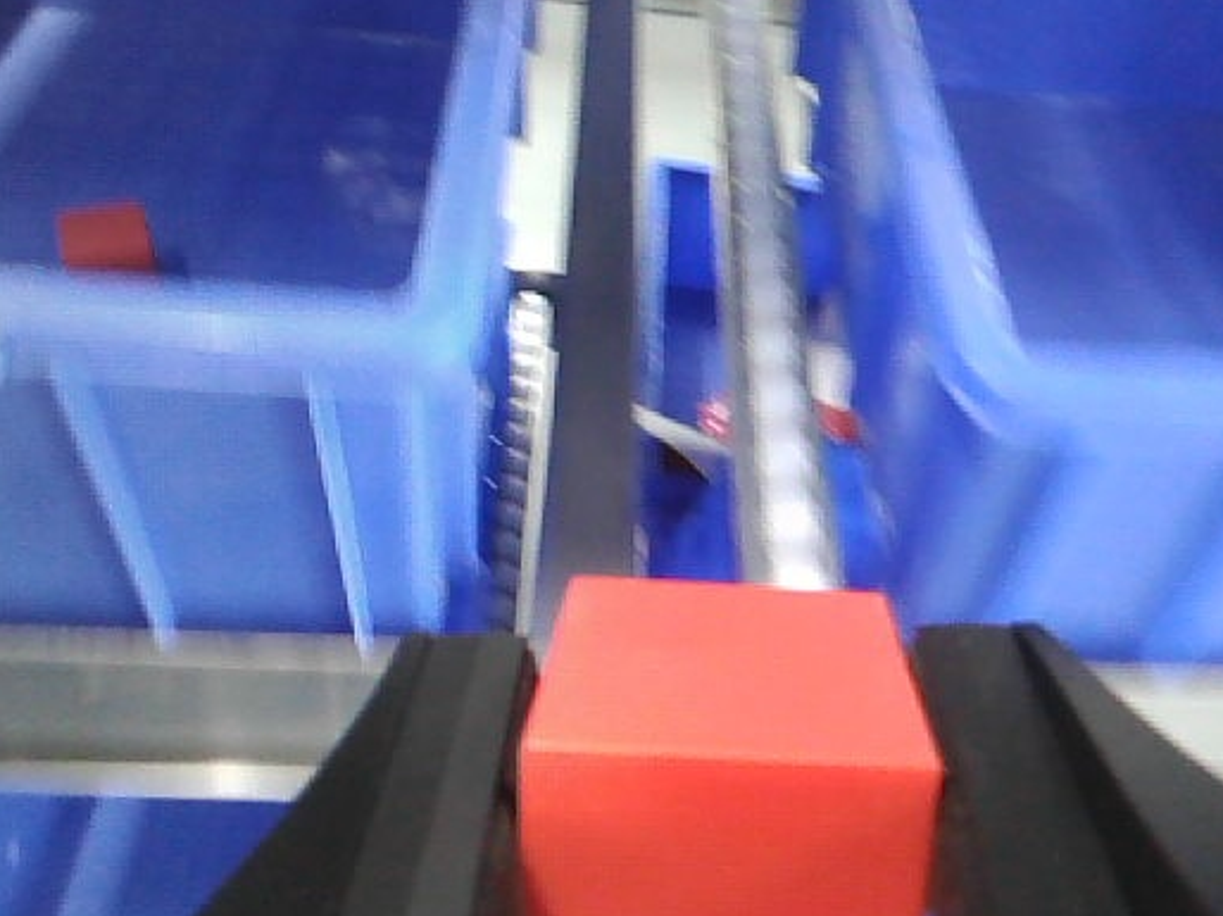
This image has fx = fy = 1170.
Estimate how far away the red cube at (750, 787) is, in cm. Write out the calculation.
Actual size ≈ 3.3 cm
Endpoints: (522, 787), (941, 787)
Size in pixels = 941 - 522 = 419 px
Depth = focal length · actual size / size in pixels = 1170 · 3.3 / 419 = 9.2 cm
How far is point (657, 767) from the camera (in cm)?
9.3
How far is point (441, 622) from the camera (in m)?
0.435
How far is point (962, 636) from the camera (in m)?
0.110
